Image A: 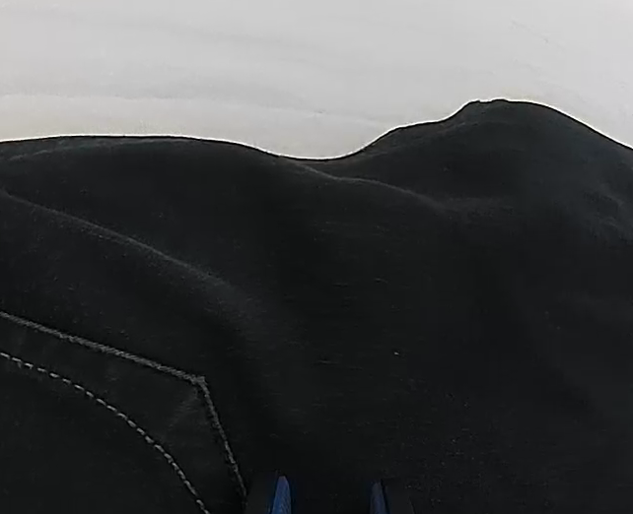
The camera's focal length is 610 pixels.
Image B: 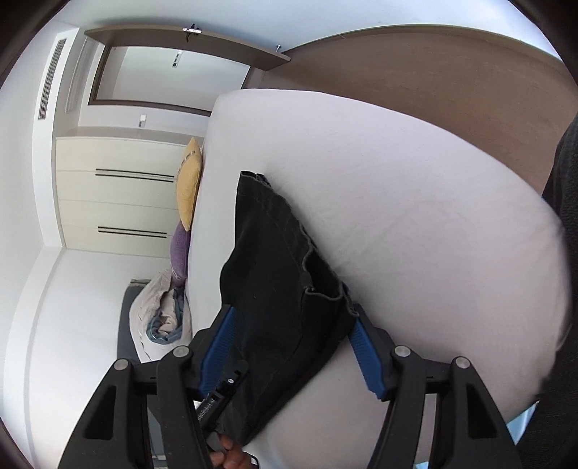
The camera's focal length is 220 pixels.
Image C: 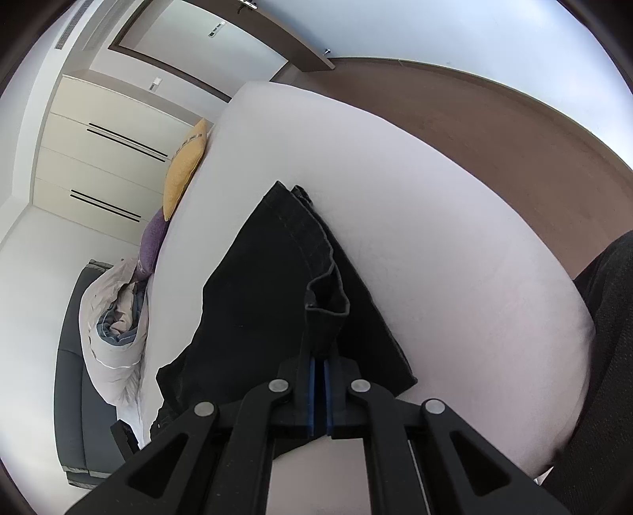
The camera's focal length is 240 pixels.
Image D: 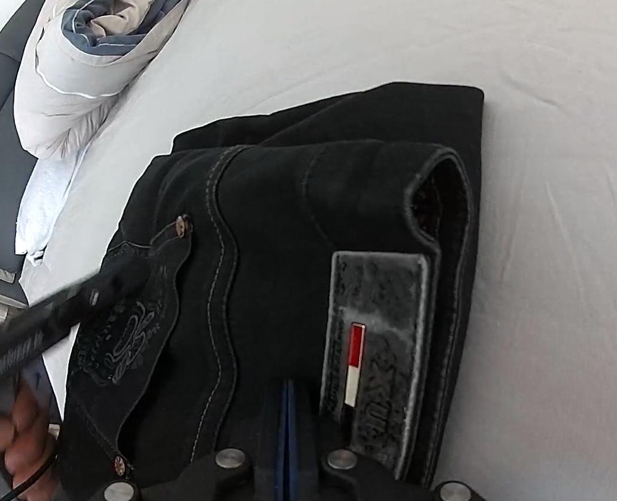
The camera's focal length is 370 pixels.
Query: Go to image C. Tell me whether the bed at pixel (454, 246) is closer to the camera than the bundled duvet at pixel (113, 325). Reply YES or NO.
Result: YES.
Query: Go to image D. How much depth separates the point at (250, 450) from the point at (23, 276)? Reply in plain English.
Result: It's 99.4 cm deeper.
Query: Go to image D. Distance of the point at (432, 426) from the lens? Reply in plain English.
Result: Somewhere near 8.6 cm.
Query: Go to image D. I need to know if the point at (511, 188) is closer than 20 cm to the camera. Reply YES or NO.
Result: YES.
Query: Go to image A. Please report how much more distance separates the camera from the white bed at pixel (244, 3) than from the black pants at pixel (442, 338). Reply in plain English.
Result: 12.5 cm behind.
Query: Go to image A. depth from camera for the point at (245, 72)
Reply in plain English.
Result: I'd say 22.9 cm.
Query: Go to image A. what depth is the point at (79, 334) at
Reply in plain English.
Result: 12.4 cm or so.
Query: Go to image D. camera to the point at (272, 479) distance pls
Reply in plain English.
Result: Maybe 6.8 cm.
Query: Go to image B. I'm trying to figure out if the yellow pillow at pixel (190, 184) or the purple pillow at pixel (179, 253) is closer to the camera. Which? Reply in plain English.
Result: The yellow pillow, I think.
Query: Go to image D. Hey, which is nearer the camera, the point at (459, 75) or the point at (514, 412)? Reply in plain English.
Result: The point at (514, 412) is the nearer one.
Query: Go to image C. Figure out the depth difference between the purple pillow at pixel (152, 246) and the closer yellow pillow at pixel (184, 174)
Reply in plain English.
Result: by 14.4 cm
